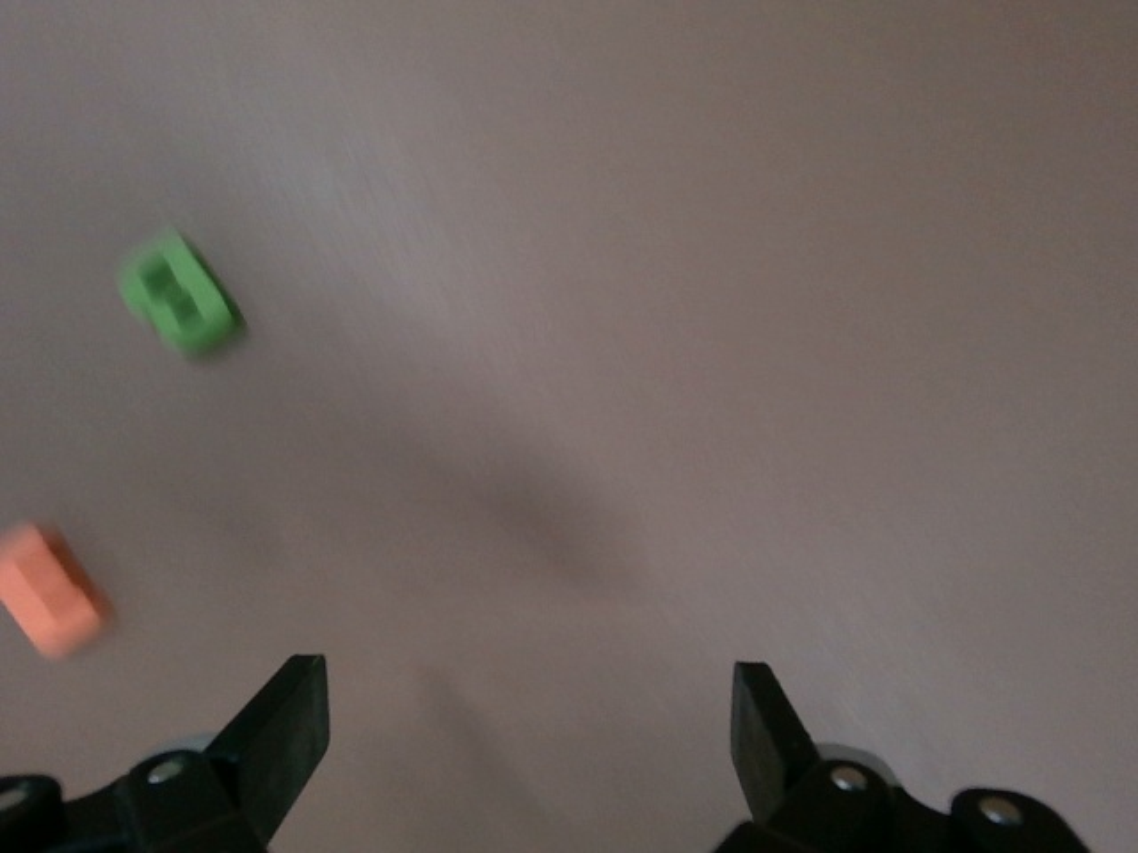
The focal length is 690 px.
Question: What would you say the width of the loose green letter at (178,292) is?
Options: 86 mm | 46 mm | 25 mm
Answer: 25 mm

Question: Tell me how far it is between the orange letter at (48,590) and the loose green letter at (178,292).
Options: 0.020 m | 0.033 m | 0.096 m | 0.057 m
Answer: 0.096 m

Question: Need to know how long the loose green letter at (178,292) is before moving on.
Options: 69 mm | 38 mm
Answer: 38 mm

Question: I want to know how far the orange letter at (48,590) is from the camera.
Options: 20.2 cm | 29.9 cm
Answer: 20.2 cm

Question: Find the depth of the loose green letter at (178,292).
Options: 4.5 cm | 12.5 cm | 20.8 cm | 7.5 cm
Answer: 20.8 cm

